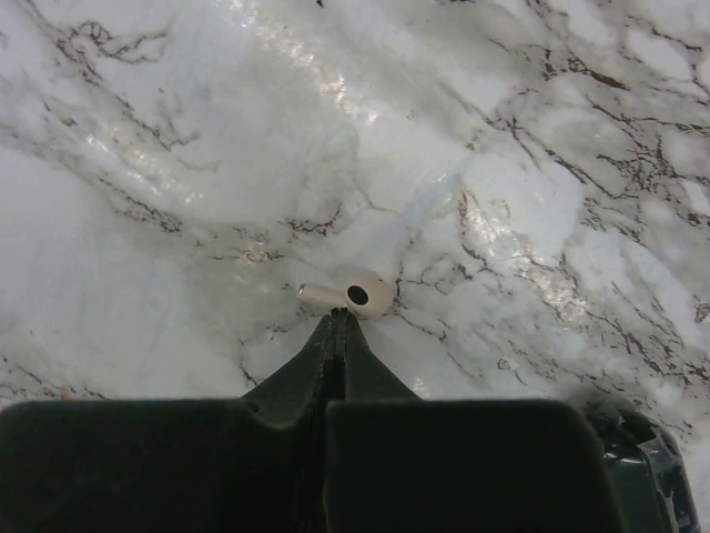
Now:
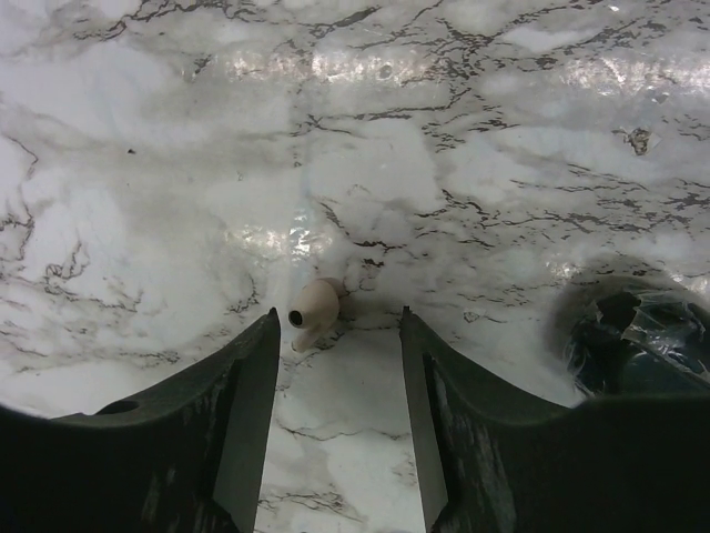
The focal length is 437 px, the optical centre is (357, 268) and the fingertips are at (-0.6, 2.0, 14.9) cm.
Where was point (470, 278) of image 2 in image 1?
[528, 334]
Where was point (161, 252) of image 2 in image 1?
[260, 116]
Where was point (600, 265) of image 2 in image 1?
[619, 382]
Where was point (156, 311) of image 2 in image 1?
[197, 167]
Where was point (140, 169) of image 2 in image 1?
[314, 25]
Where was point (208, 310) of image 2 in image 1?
[262, 206]
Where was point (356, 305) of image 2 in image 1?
[418, 298]
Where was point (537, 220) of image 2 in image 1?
[606, 322]
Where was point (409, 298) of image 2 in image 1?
[468, 319]
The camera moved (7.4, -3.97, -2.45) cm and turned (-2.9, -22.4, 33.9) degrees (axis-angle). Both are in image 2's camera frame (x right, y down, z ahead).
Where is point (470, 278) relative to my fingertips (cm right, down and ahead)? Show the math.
In image 1: (528, 334)
Lens distortion: small
Without the rotation = (528, 334) rotated by (2.9, 22.4, -33.9) degrees = (769, 131)
Parallax in x = 769 - 470 = 299 px
Pixels from centre = 769 - 357 = 412 px
Depth = (focal length · move right - pixels from centre · move ahead) / parallax = (437 · 7.4 - 412 · (-2.45)) / 299 = (3233.8 - (-1009.4)) / 299 = 4243.2 / 299 = 14.2 cm
Right of the camera = (x - centre x) · depth / focal length = (470 - 357) · 14.2 / 437 = 3.7 cm
Down from the camera = (y - centre y) · depth / focal length = (278 - 268) · 14.2 / 437 = 0.3 cm
Offset = (right, down, depth) - fingertips = (3.7, 0.3, 14.2) - (-0.6, 2.0, 14.9) = (4.3, -1.7, -0.7) cm
If I closed now, would that point be between the fingertips? maybe
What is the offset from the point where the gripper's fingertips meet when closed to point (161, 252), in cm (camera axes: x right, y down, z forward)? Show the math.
In image 1: (260, 116)
Lens distortion: small
Without the rotation = (260, 116) rotated by (2.9, 22.4, -33.9) degrees = (350, 129)
Parallax in x = 350 - 161 = 189 px
Pixels from centre = 350 - 357 = -7 px
Depth = (focal length · move right - pixels from centre · move ahead) / parallax = (437 · 7.4 - (-7) · (-2.45)) / 189 = (3233.8 - 17.15) / 189 = 3216.65 / 189 = 17.0 cm
Right of the camera = (x - centre x) · depth / focal length = (161 - 357) · 17.0 / 437 = -7.6 cm
Down from the camera = (y - centre y) · depth / focal length = (252 - 268) · 17.0 / 437 = -0.6 cm
Offset = (right, down, depth) - fingertips = (-7.6, -0.6, 17.0) - (-0.6, 2.0, 14.9) = (-7.0, -2.6, 2.1) cm
If I closed now, would that point be between the fingertips? no
